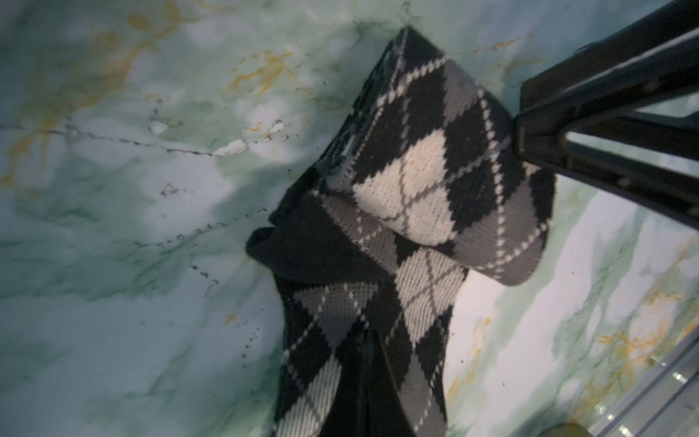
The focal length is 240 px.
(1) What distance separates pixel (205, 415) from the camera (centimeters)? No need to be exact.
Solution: Roughly 9 cm from the viewpoint.
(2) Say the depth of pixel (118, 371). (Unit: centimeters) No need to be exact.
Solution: 8 cm or so.
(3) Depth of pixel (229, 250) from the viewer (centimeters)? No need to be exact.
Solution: Around 9 cm.
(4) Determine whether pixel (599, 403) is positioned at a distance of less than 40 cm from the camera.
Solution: Yes.
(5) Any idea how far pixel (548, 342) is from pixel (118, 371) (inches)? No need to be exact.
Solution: Around 8 in.
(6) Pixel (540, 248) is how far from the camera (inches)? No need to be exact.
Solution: It's about 3 in away.
